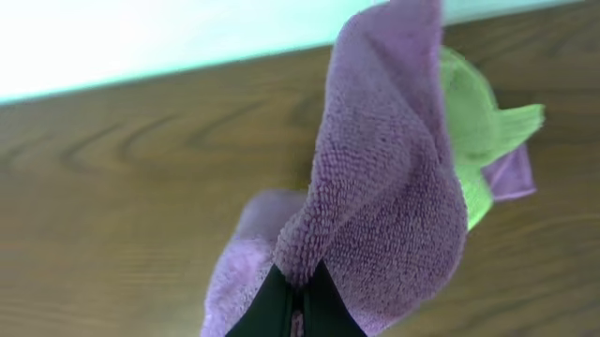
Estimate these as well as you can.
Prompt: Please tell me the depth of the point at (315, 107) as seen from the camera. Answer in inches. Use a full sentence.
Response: The depth of the point at (315, 107) is 14.2 in.

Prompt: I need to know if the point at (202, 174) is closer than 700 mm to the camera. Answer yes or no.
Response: yes

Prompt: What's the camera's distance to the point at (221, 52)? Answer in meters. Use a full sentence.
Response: The estimated depth of the point at (221, 52) from the camera is 0.403 m.

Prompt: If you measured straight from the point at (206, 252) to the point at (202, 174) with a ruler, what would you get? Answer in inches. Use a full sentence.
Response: The distance from the point at (206, 252) to the point at (202, 174) is 3.7 in.

